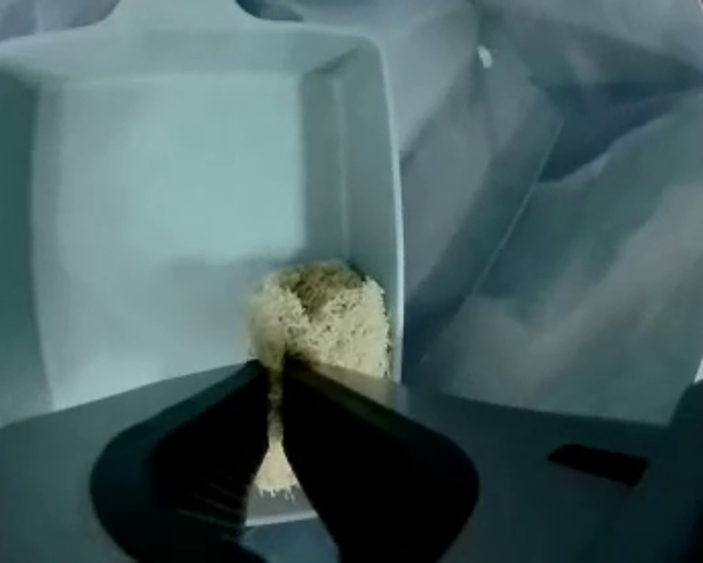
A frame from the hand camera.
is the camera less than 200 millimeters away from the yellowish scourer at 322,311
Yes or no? Yes
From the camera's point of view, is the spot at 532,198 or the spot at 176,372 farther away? The spot at 532,198
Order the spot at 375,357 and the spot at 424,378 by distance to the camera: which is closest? The spot at 375,357
